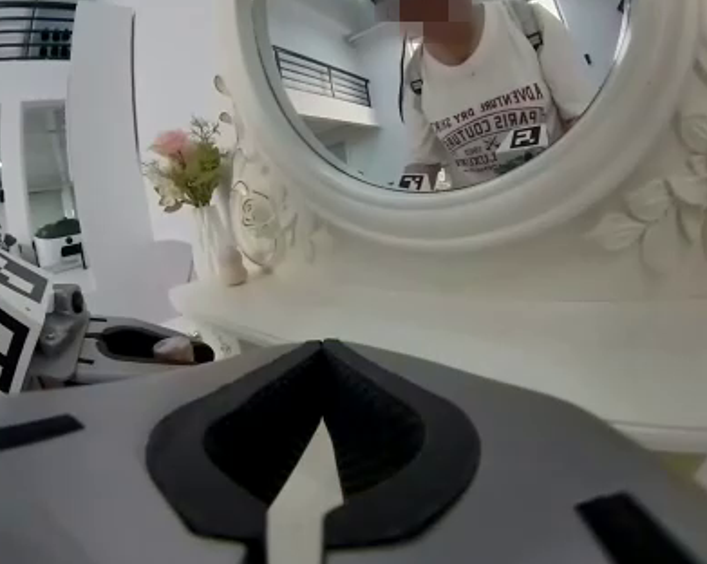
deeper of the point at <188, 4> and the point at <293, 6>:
The point at <188, 4>
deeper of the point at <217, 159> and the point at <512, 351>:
The point at <217, 159>
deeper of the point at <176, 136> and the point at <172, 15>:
The point at <172, 15>
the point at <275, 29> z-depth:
26.9 cm
